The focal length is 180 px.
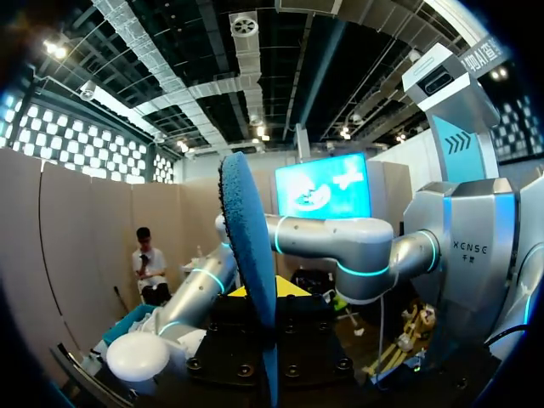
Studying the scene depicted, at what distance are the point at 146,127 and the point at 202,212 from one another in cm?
447.2

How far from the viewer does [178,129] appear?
569.1 cm

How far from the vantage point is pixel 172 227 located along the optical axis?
2511 mm

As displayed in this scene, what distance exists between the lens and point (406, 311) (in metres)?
1.337

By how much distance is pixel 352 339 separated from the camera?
1.301 m

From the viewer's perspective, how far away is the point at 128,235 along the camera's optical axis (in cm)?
189.0

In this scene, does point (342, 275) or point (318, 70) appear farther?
point (318, 70)

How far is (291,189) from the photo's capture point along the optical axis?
6.617 feet

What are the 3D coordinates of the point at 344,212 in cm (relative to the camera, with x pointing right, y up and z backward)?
(74.0, -4.0, -170.0)

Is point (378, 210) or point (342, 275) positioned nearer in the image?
point (342, 275)

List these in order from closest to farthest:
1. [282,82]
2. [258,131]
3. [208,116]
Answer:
1. [282,82]
2. [208,116]
3. [258,131]

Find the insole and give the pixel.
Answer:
[252, 254]

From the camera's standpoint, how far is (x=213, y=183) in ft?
8.393

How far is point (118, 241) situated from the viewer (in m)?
1.669

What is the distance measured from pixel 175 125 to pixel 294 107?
14.208ft

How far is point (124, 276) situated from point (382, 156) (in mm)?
4890

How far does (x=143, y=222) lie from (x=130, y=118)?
4.115 metres

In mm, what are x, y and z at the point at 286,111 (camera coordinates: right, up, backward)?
(581, 3477, -5825)
